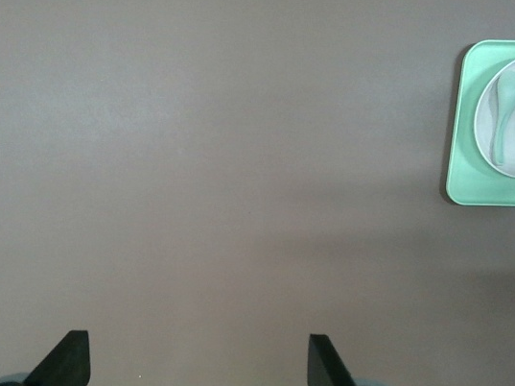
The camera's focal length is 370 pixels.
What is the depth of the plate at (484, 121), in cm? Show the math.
Real size ≈ 16.2 cm
Edges: (500, 71), (500, 172)
Apparent size = 172 - 71 = 101 px
Distance from the camera = focal length * real size / apparent size = 370 * 16.2 / 101 = 59.3 cm
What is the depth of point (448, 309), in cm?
68.0
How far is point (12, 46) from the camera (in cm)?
59.8
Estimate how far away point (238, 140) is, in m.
0.62
